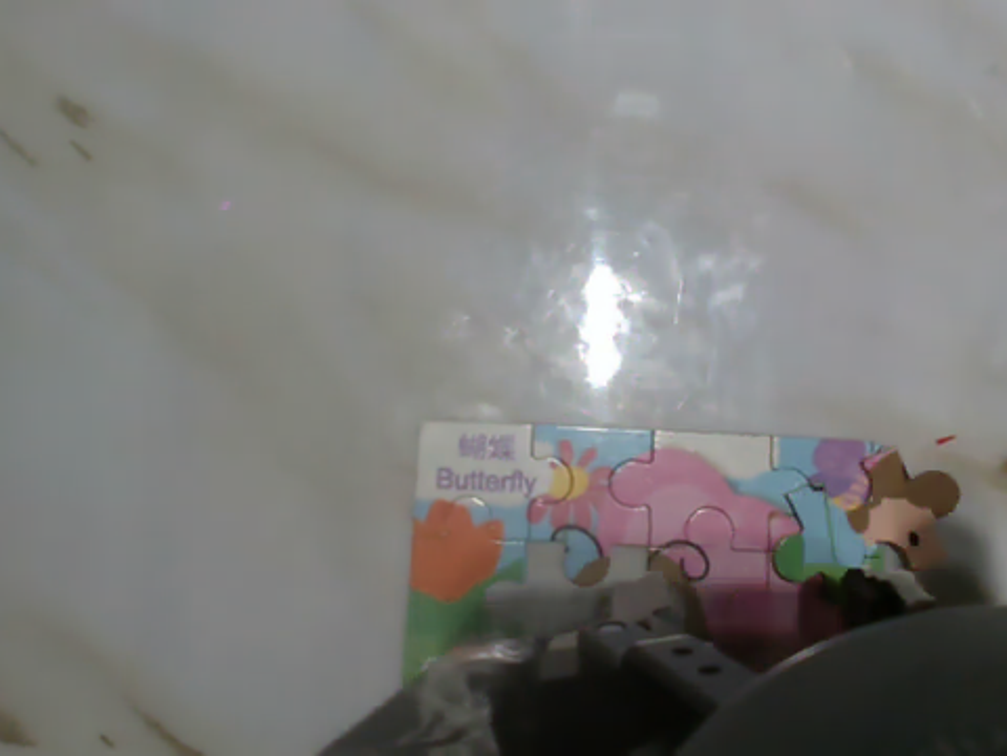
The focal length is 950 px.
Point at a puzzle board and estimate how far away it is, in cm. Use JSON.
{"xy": [731, 502], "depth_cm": 25.8}
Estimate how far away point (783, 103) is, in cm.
26.9
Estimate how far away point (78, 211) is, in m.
0.258
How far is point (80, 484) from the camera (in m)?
0.254
